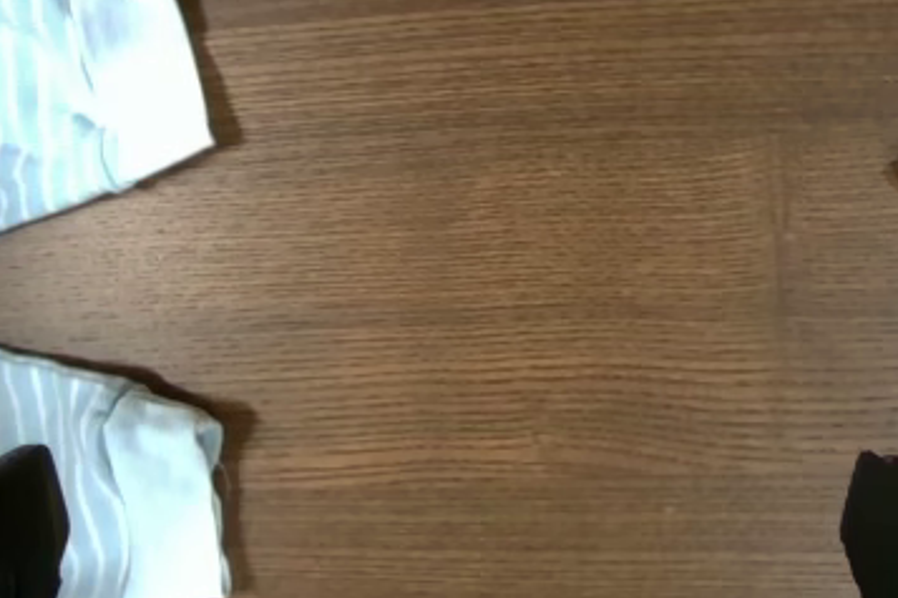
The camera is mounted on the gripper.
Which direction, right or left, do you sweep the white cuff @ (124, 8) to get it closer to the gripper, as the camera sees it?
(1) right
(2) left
1
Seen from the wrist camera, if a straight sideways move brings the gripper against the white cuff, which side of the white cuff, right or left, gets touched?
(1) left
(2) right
2
